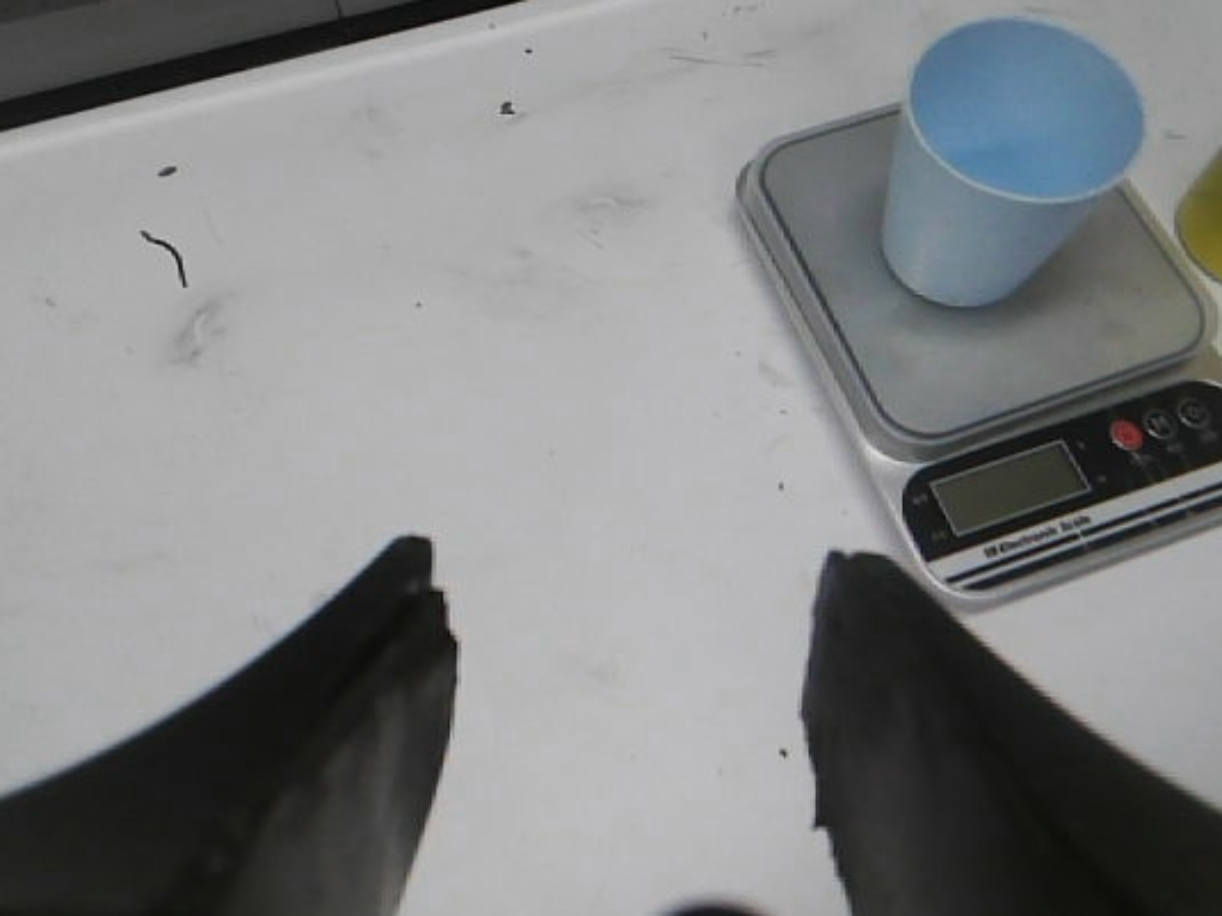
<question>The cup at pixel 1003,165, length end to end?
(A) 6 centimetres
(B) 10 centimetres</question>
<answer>(B) 10 centimetres</answer>
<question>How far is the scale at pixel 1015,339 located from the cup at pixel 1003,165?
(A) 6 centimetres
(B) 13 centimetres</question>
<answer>(A) 6 centimetres</answer>
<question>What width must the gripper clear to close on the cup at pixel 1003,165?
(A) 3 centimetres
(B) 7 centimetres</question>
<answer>(B) 7 centimetres</answer>
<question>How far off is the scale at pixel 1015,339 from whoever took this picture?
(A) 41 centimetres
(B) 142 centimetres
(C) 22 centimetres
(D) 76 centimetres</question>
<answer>(A) 41 centimetres</answer>
